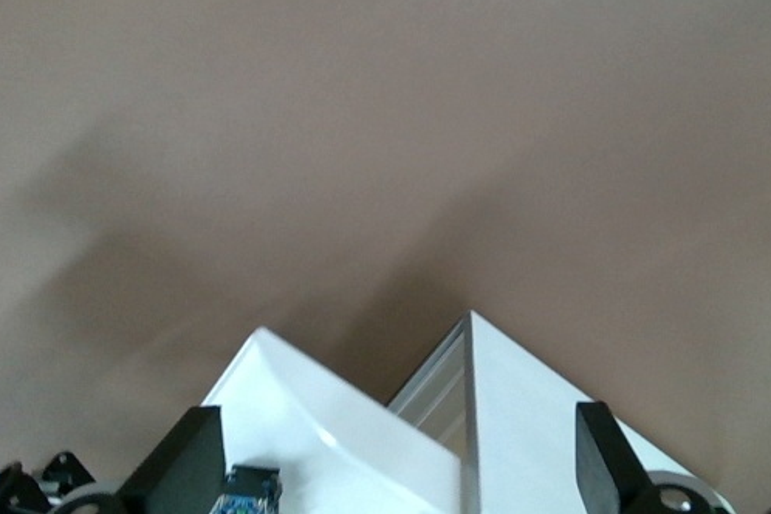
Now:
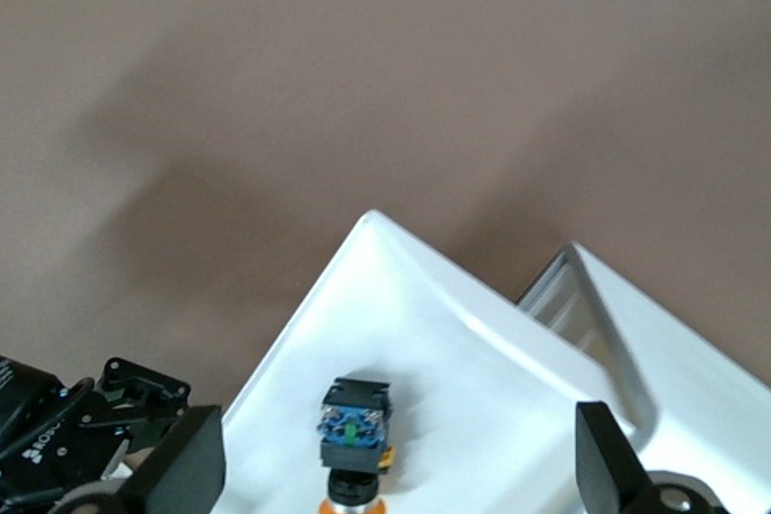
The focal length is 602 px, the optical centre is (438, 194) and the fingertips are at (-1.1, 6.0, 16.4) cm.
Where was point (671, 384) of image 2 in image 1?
[509, 475]
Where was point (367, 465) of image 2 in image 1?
out of view
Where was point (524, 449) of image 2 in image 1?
out of view
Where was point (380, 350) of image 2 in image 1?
[271, 441]
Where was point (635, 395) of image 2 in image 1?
[471, 493]
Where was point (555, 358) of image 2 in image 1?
[402, 465]
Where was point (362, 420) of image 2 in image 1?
[250, 506]
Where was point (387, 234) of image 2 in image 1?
[270, 352]
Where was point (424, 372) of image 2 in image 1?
[308, 459]
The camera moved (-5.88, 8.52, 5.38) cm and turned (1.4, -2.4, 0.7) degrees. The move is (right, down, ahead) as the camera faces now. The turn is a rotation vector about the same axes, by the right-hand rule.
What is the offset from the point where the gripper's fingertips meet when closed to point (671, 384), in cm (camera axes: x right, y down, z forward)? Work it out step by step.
In image 1: (509, 475)
Lens distortion: small
Corrected for the turn = (509, 475) rotated by (-1.4, 2.4, -0.7) degrees = (539, 494)
Disparity in x = 539 - 671 = -132 px
Pixels from centre = 539 - 438 = 101 px
Depth = (focal length * move right - pixels from centre * move ahead) / disparity = (602 * (-5.88) - 101 * 5.38) / (-132) = (-3539.76 - 543.38) / (-132) = -4083.14 / (-132) = 30.9 cm
Right of the camera ≈ 12.0 cm
Down from the camera ≈ 9.9 cm
Offset = (right, down, depth) - fingertips = (12.0, 9.9, 30.9) - (-1.1, 6.0, 16.4) = (13.1, 3.9, 14.5) cm
Between the fingers? no
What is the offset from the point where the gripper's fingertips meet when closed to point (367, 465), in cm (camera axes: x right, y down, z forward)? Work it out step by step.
In image 1: out of view, so can't triangulate
Estimated depth ≈ 31.7 cm
Right of the camera = (x - centre x) * depth / focal length = (367 - 438) * 31.7 / 602 = -3.7 cm
Down from the camera = (y - centre y) * depth / focal length = (465 - 194) * 31.7 / 602 = 14.3 cm
Offset = (right, down, depth) - fingertips = (-3.7, 14.3, 31.7) - (-1.1, 6.0, 16.4) = (-2.6, 8.3, 15.3) cm
Between the fingers? no
